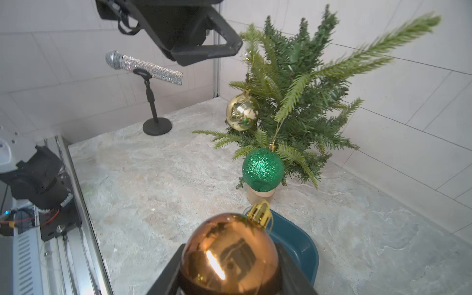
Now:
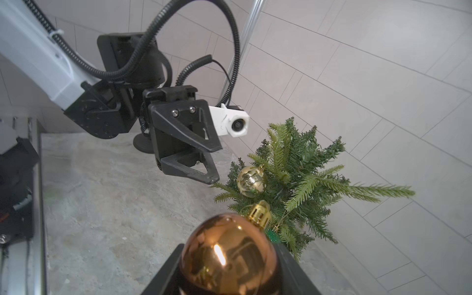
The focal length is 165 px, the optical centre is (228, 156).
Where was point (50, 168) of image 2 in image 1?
[80, 170]
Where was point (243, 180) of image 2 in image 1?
[232, 113]
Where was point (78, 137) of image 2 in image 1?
[96, 139]
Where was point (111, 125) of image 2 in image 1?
moved
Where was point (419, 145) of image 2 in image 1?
out of view
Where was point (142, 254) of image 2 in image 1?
[172, 218]
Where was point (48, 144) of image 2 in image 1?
[75, 152]
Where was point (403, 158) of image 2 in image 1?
[454, 23]
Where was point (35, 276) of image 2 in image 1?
[90, 251]
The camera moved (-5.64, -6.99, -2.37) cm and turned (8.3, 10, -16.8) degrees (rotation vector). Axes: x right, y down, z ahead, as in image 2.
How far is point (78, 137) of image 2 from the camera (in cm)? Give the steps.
In image 1: (96, 139)
Lens distortion: small
Corrected for the turn = (96, 139) rotated by (-8.3, -10, 16.8) degrees = (54, 114)
Parallax in x = 54 - 78 = -24 px
Pixels from centre = 54 - 228 = -174 px
Depth = (focal length · move right - pixels from centre · move ahead) / parallax = (165 · (-5.64) - (-174) · (-2.37)) / (-24) = (-930.6 - 412.38) / (-24) = -1342.98 / (-24) = 56.0 cm
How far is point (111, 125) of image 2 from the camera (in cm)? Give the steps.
In image 1: it moved, so can't triangulate
Estimated depth ≈ 25.7 cm
